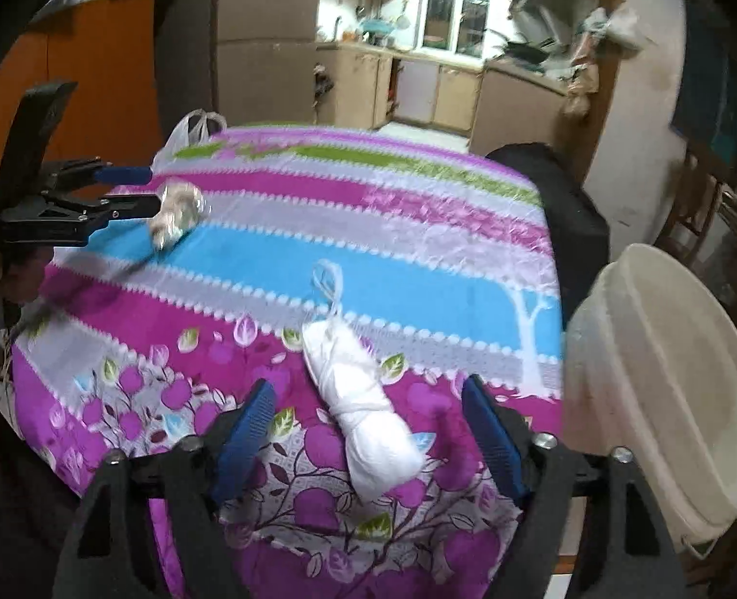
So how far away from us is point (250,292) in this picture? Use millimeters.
I'd say 179 mm.
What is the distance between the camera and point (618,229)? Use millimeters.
The camera is 1082 mm from point (618,229).
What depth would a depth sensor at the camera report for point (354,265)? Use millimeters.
Approximately 203 mm.
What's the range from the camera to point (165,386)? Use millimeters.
128 mm from the camera.
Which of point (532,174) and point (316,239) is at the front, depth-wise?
Should be point (316,239).
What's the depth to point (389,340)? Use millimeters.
That's 161 mm.
